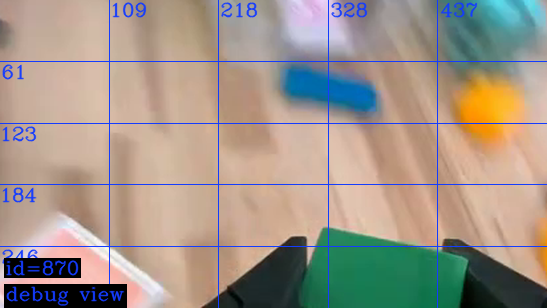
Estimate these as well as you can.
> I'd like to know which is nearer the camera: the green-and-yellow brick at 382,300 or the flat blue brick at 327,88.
The green-and-yellow brick.
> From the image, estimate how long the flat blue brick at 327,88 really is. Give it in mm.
98 mm.
